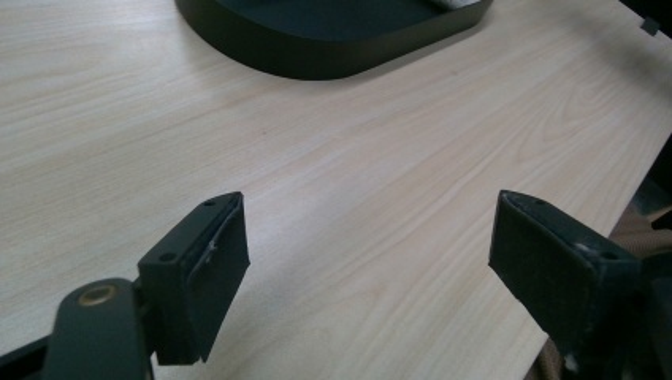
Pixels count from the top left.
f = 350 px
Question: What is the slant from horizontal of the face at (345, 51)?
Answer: 89°

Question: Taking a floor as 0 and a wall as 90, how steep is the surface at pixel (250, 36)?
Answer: 90°

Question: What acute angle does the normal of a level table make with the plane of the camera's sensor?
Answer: 55°

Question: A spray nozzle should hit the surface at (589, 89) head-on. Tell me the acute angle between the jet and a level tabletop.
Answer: 90°

